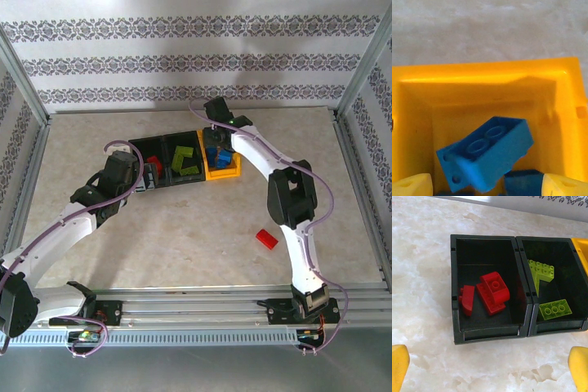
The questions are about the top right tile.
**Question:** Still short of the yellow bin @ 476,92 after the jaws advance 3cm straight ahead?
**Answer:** yes

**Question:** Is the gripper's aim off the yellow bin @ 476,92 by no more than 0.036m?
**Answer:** yes

